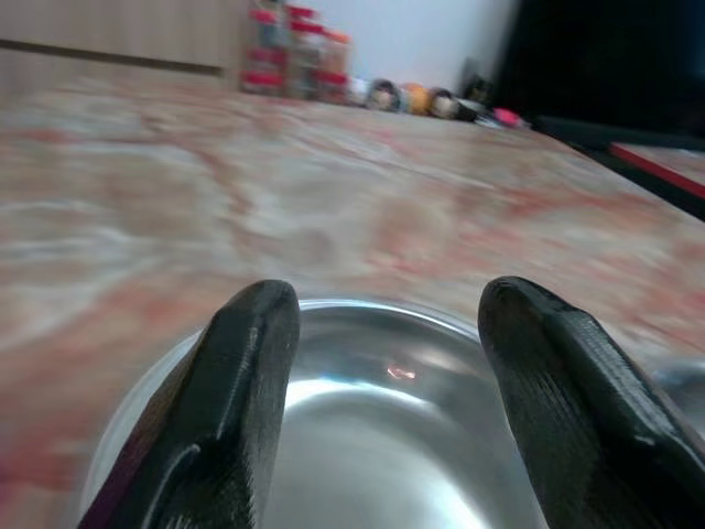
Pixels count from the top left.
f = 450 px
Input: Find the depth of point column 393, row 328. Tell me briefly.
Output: Looks like 0.206 m.
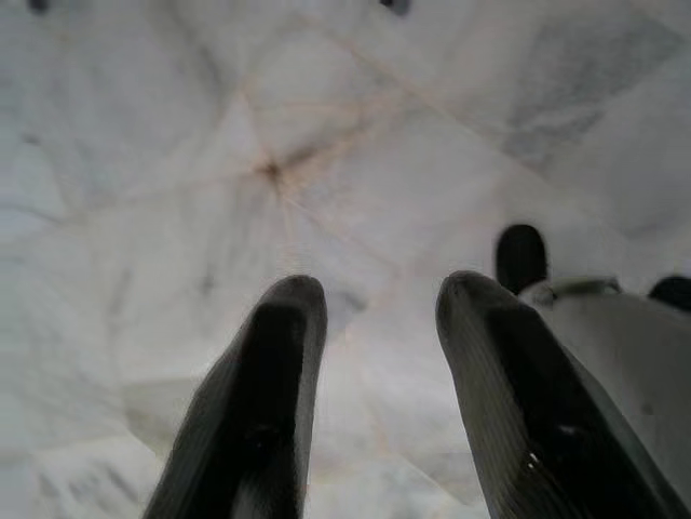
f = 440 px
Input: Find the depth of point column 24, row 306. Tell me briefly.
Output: Looks like 0.876 m.
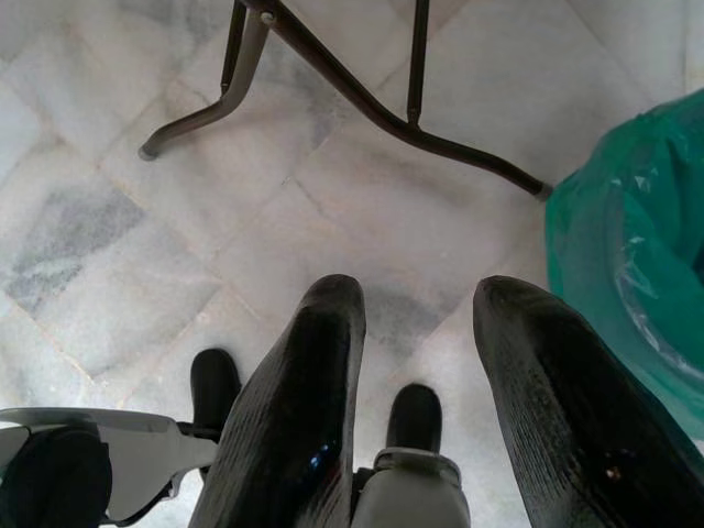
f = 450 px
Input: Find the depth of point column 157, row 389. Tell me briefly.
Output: Looks like 0.674 m.
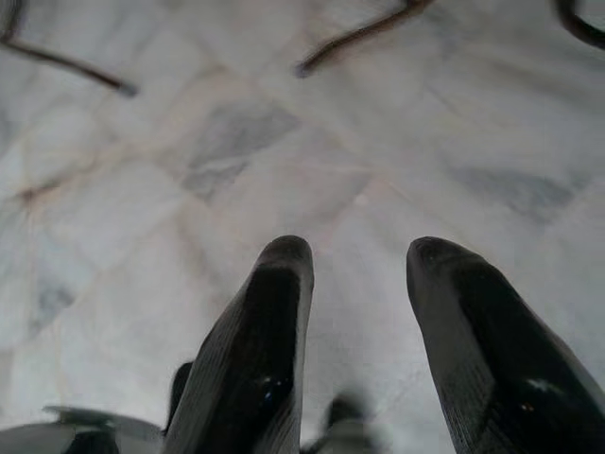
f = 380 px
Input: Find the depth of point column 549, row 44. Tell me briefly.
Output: Looks like 0.825 m.
